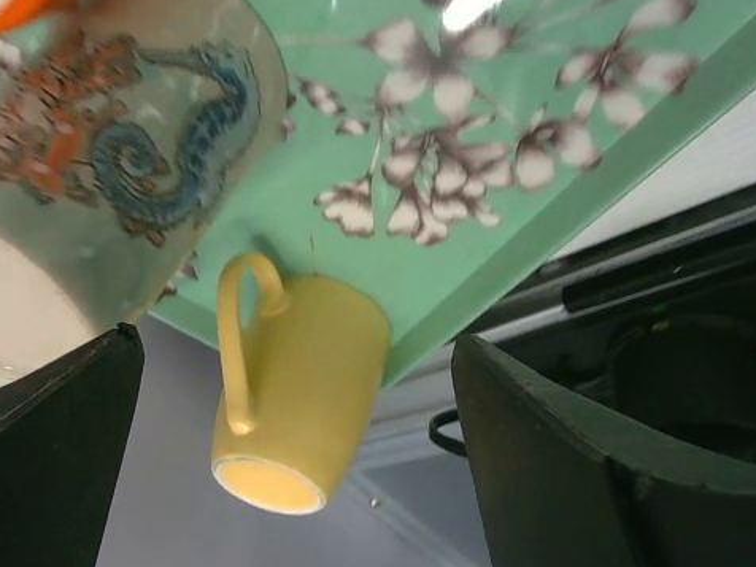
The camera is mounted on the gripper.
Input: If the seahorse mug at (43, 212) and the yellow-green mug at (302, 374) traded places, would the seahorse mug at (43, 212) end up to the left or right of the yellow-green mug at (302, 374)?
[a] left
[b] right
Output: [b] right
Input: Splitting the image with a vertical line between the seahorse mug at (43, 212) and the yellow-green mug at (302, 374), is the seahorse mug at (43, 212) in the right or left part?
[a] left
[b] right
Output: [a] left
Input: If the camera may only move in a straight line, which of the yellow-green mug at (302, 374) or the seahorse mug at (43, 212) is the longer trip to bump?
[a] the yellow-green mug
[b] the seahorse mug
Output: [a] the yellow-green mug
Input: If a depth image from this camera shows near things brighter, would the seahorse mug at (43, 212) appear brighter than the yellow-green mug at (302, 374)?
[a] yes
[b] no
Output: [a] yes
